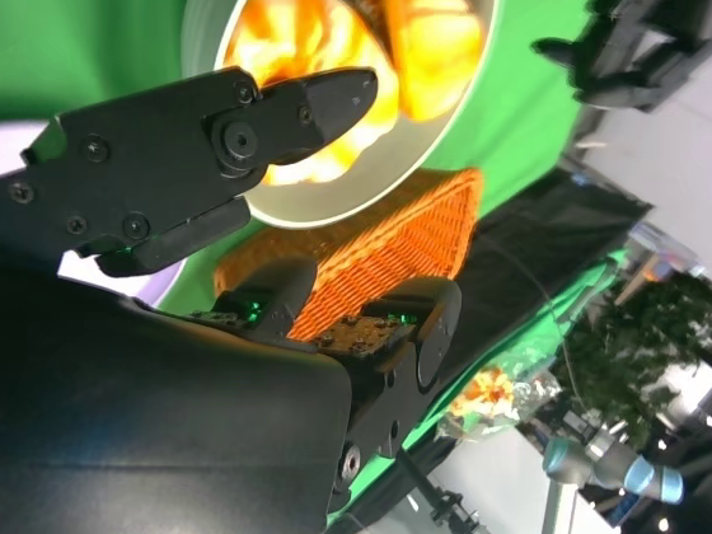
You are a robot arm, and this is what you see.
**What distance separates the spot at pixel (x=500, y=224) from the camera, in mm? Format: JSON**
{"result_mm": 1204}

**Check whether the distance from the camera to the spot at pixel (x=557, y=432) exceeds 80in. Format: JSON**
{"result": false}

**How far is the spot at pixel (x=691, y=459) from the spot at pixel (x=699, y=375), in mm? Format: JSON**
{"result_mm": 1087}

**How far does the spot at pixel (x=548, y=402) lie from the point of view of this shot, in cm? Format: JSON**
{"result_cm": 123.2}

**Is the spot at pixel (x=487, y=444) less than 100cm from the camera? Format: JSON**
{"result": false}

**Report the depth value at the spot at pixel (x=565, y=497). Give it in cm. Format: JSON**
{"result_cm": 153.2}

